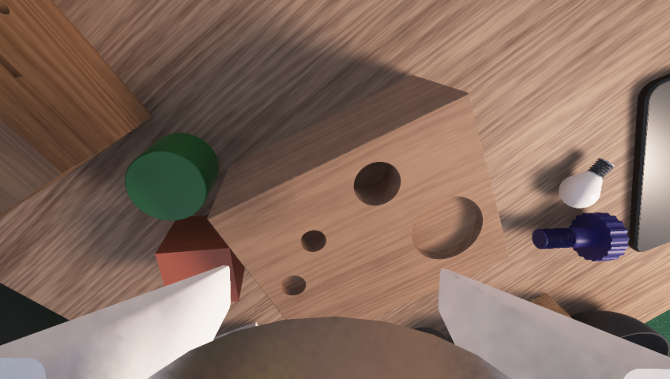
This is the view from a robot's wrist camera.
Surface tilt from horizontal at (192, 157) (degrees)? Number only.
89
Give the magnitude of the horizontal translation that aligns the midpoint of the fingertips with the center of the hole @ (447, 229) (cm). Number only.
6.6
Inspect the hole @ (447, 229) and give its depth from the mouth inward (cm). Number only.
0.7
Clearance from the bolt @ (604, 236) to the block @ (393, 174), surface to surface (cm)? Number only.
6.8
